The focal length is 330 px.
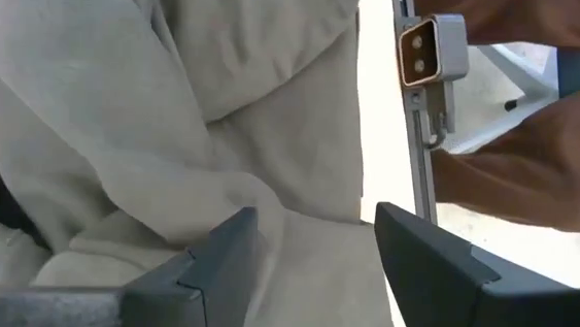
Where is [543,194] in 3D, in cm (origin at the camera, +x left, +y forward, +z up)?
(-43.0, 56.6, -5.2)

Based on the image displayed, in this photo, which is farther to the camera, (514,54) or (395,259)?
(514,54)

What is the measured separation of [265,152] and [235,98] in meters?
0.042

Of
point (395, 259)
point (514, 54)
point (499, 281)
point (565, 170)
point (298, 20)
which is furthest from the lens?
point (514, 54)

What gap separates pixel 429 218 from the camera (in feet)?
0.985

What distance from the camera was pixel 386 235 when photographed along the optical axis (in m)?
0.097

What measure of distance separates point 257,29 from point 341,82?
0.074 meters

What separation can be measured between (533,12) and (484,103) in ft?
1.677

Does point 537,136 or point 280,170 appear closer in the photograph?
point 280,170

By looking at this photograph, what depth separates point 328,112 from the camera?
0.248 meters

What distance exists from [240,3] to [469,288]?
0.680 ft

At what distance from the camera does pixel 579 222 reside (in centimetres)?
54.5

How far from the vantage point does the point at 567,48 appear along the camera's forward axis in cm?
63.3

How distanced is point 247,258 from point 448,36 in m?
0.227

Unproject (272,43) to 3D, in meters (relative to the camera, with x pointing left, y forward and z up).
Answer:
(0.012, 0.222, 0.080)

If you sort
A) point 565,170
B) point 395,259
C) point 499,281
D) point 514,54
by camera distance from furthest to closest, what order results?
1. point 514,54
2. point 565,170
3. point 395,259
4. point 499,281

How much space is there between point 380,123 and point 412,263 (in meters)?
0.219

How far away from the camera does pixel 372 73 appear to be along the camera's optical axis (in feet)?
0.933

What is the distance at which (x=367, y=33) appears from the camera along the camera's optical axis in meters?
0.283

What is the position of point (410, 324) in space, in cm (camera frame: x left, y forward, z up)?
(-3.0, 8.4, -4.1)

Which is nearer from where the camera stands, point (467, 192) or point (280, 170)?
point (280, 170)

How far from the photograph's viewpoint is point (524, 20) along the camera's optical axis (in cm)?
63.6

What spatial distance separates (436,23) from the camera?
0.779 ft
